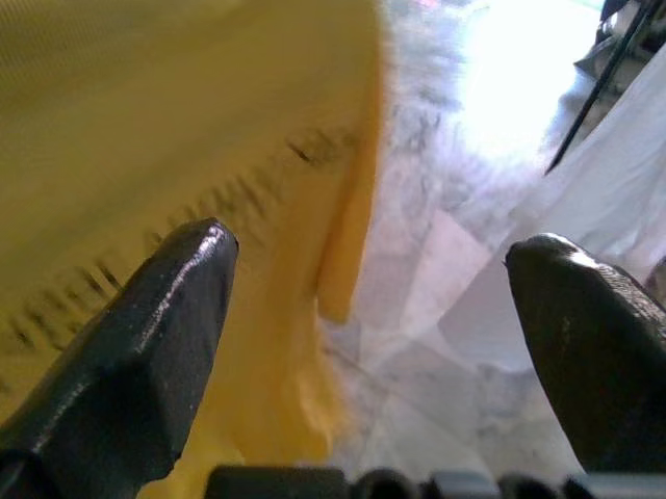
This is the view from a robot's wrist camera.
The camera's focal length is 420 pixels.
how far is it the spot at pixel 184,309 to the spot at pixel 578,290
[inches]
~2.7 in
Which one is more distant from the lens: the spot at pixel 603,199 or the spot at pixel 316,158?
The spot at pixel 603,199
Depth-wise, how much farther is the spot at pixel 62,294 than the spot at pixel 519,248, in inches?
~2.7 in
